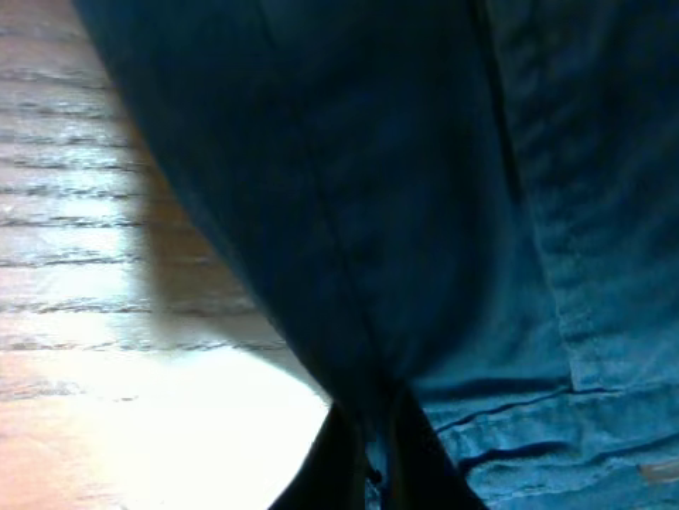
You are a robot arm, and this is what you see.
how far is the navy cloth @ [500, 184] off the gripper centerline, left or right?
right 25 millimetres

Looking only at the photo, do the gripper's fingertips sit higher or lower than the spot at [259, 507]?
higher

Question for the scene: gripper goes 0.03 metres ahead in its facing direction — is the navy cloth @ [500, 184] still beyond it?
nope

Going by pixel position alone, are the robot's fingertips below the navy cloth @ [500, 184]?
yep

